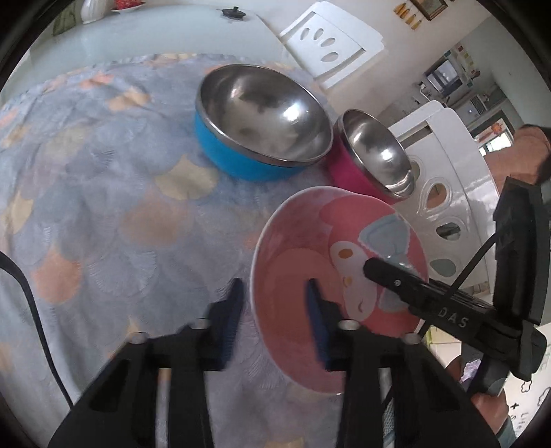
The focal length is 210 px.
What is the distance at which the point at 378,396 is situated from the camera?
0.041 m

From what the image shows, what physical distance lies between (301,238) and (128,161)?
16.5cm

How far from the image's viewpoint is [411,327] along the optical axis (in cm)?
12.6

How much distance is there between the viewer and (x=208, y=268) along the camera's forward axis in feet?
0.493

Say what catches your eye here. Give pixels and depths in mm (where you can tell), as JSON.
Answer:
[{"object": "blue steel-lined bowl", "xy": [262, 116], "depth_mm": 178}, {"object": "patterned cloth", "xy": [103, 179], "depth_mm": 133}, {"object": "black knob", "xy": [234, 13]}, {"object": "pink plate", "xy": [303, 241], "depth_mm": 172}, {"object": "magenta steel-lined bowl", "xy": [375, 148], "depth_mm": 226}]

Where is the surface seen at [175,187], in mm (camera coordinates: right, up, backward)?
(-81, 35, -159)

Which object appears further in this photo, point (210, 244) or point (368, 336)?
point (210, 244)

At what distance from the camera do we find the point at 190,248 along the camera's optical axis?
0.150 m

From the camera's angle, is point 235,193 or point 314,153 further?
point 235,193

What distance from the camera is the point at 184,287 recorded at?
0.455 ft

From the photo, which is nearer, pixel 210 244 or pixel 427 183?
pixel 210 244

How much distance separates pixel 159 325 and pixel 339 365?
0.120 meters

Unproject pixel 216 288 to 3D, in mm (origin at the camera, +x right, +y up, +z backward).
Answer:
(-42, -43, -148)

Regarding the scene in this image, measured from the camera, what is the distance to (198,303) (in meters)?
0.139

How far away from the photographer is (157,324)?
0.399 ft

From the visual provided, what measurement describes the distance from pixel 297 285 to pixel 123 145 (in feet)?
0.663

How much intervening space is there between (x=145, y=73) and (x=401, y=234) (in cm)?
35.3

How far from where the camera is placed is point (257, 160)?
13.1 centimetres
